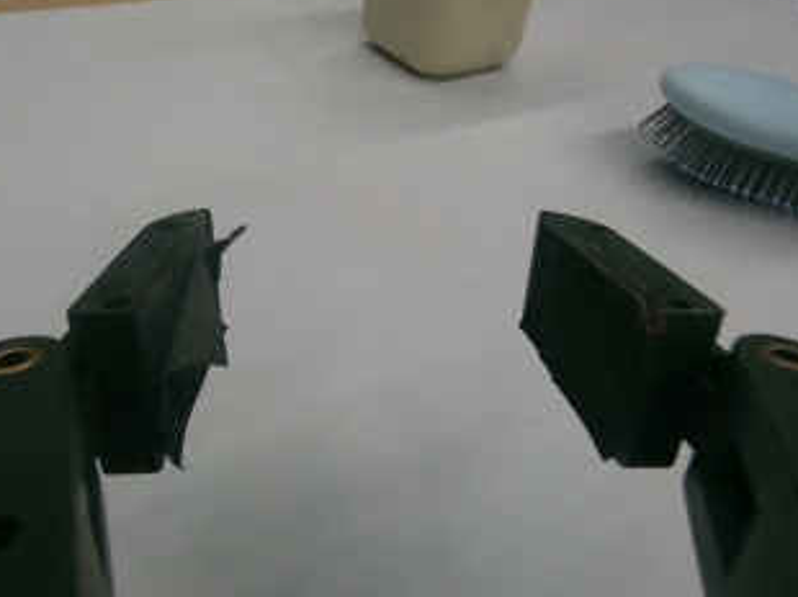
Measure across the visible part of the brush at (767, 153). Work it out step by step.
Physical span ≈ 6.0 cm
Edge pixels: (753, 198), (791, 83)
Span in the image = √((791 - 753)² + (198 - 83)²) = 121 px
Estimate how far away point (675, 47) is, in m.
0.41
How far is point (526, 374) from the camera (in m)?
0.18
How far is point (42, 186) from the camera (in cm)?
22.8
